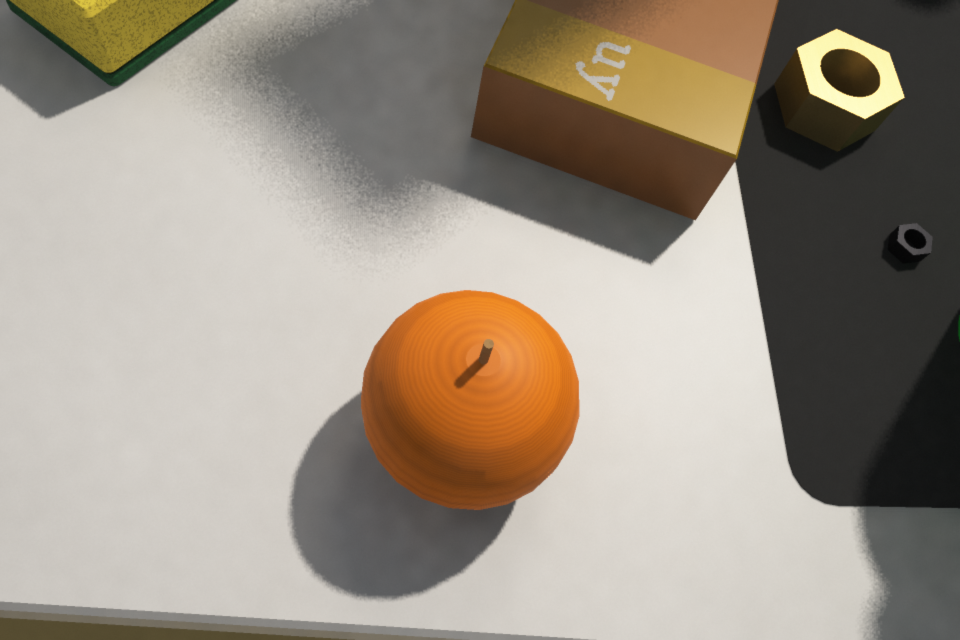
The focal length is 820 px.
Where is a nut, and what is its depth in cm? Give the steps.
Position in the image: (915, 238)
Endpoints: (895, 229), (924, 257)
Span in the image = √((924 − 895)² + (257 − 229)²) = 40 px
Physical span ≈ 1.4 cm
Depth = focal length × physical span ÷ span in the image = 820 × 1.4 ÷ 40 = 28.7 cm
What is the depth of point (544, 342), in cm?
21.5
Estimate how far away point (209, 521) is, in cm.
23.5
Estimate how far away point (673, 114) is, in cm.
27.1
